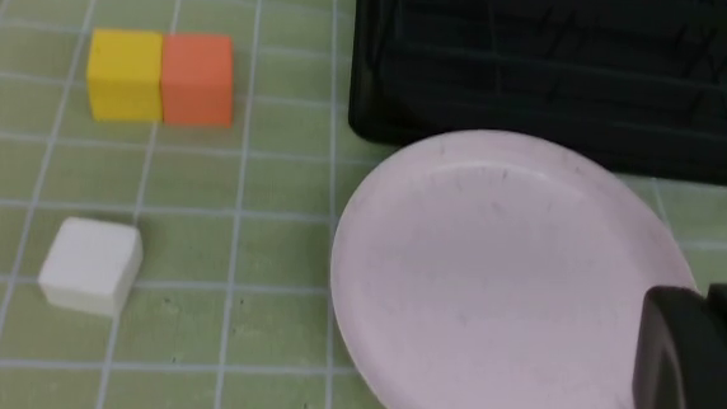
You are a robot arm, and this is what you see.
Query: Looking at the picture, what's the actual width of the white cube in centimeters? Number only.
Result: 4.1
Query: Which lies at a shorter distance from the camera: the plate or the white cube?
Result: white cube
